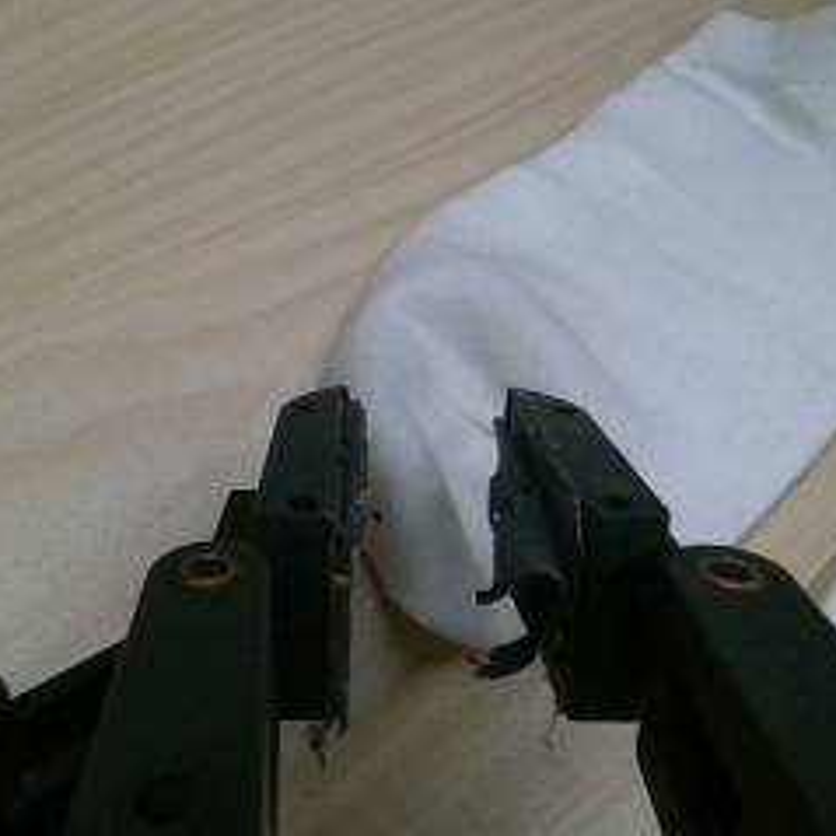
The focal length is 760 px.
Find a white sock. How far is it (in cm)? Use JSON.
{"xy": [690, 274], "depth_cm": 14.9}
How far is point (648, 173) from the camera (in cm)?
16.2
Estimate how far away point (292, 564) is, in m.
0.069
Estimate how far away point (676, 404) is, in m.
0.134
